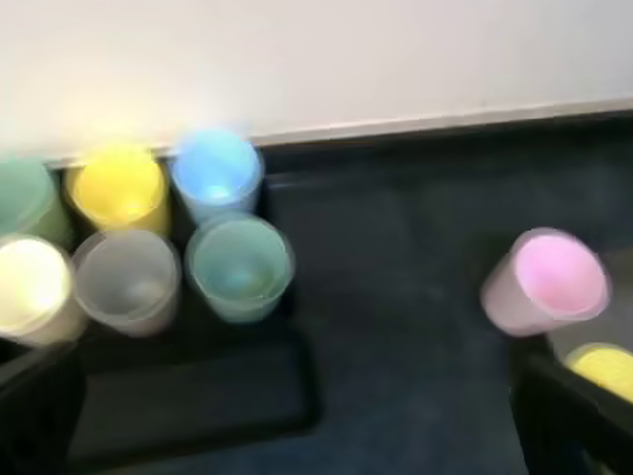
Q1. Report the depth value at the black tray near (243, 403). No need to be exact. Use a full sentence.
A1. The depth at the black tray near (243, 403) is 381 mm.

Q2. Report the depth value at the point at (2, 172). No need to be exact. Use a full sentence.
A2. The depth at the point at (2, 172) is 361 mm.

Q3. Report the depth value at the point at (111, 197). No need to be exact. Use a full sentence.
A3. The depth at the point at (111, 197) is 388 mm.

